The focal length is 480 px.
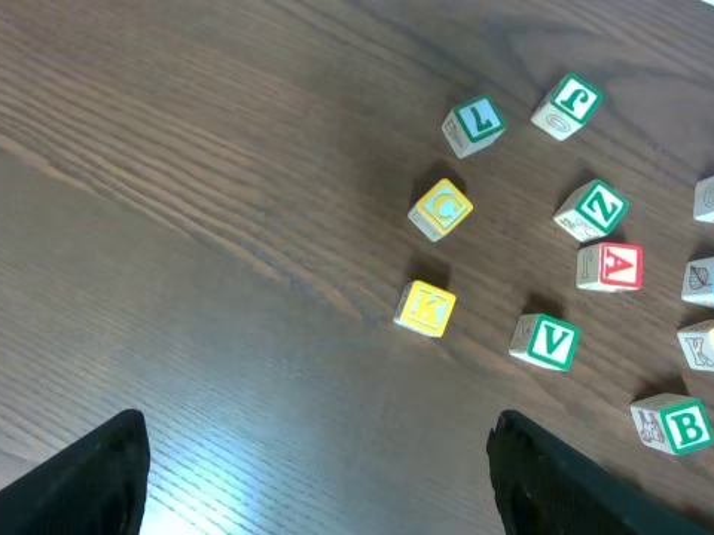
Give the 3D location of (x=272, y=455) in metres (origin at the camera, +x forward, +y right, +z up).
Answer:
(0.334, -0.059, -0.132)

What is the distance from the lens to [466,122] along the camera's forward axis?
34.8 cm

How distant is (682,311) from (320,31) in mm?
347

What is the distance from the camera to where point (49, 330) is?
1.081 feet

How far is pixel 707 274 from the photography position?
1.173 feet

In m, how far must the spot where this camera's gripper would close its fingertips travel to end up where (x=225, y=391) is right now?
0.26

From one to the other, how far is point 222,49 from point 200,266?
6.80 inches

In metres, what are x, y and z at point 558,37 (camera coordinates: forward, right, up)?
(0.398, 0.160, 0.184)

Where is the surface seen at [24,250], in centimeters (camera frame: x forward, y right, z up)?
(33.5, -24.6, 1.3)

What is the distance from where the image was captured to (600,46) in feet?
1.31

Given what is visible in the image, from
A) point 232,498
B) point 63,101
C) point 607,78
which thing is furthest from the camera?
point 607,78

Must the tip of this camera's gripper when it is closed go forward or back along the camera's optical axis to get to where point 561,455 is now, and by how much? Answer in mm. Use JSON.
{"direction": "back", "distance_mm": 19}

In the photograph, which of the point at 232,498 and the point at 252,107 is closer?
the point at 232,498

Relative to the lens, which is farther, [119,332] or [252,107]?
[252,107]

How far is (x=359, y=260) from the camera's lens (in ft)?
1.18

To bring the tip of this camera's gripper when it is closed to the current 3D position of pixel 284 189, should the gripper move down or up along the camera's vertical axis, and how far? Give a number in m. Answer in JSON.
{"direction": "up", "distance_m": 0.092}

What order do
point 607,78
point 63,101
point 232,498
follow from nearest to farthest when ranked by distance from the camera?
point 232,498
point 63,101
point 607,78

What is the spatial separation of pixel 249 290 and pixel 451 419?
17.2 centimetres

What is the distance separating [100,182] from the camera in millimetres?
348

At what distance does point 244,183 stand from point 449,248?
0.16 metres

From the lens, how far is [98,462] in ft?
0.24

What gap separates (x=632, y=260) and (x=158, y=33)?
0.39 metres

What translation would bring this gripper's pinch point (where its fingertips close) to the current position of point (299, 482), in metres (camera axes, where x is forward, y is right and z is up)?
(0.238, -0.031, -0.116)

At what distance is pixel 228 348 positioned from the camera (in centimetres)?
34.0

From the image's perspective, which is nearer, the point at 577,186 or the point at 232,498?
the point at 232,498

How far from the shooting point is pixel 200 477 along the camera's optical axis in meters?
0.33

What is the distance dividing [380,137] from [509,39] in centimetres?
13.4
